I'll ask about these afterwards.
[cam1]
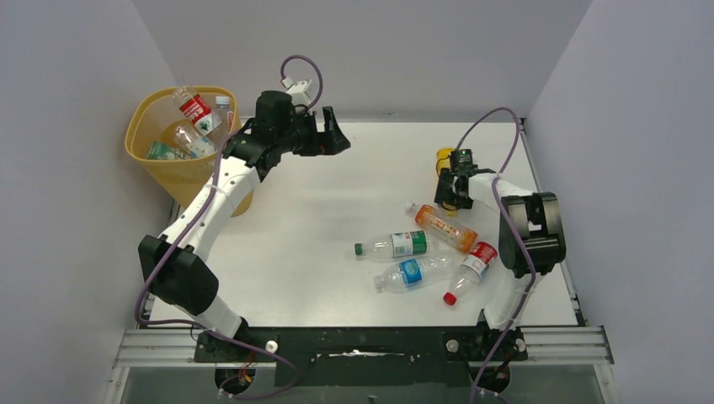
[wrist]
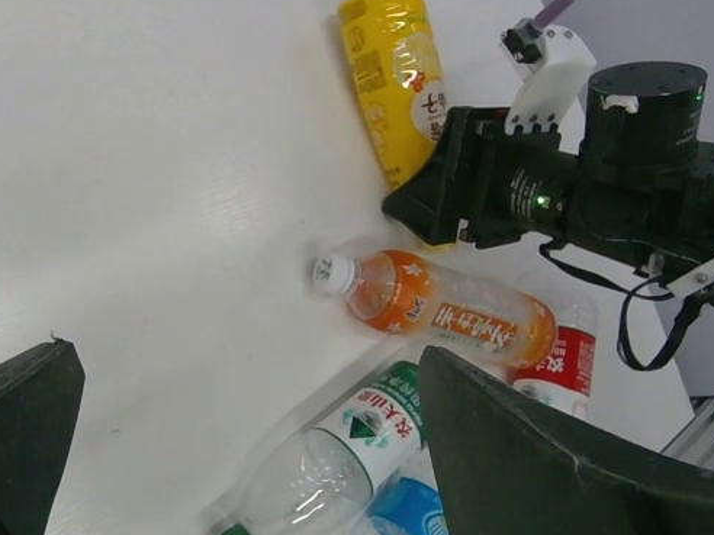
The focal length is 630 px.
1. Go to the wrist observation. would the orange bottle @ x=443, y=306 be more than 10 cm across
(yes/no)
No
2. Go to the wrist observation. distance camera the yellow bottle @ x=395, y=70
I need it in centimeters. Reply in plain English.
The yellow bottle @ x=395, y=70 sits 47.5 cm from the camera.
